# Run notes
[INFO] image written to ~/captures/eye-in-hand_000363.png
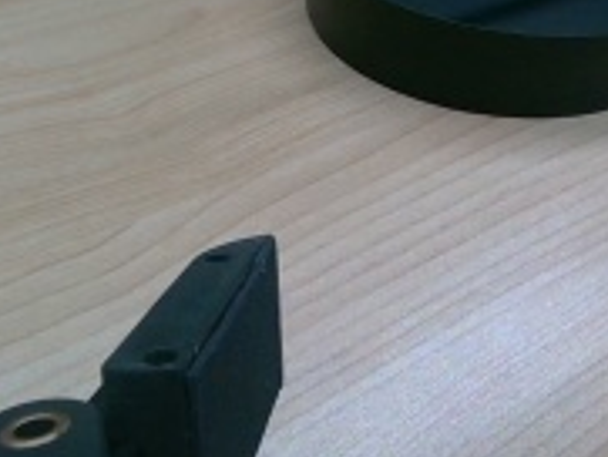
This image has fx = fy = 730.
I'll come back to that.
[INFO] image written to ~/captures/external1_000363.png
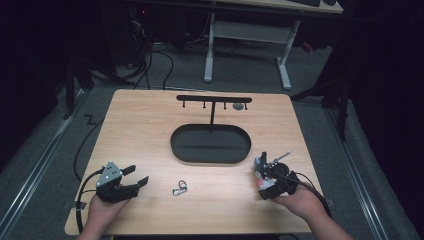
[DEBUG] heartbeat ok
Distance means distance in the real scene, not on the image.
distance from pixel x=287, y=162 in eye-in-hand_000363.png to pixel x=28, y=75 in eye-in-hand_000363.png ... 9.7 centimeters
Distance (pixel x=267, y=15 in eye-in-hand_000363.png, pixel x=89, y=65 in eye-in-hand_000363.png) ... 6.7 centimeters
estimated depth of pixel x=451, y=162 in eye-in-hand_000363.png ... 21.8 centimeters
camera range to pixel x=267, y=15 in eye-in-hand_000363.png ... 28.2 centimeters
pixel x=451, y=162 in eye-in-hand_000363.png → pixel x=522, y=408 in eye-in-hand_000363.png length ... 8.6 centimeters
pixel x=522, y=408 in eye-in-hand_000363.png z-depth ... 15.8 centimeters
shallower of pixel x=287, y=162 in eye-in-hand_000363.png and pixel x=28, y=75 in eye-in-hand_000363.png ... pixel x=287, y=162 in eye-in-hand_000363.png
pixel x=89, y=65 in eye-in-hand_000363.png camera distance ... 26.0 centimeters
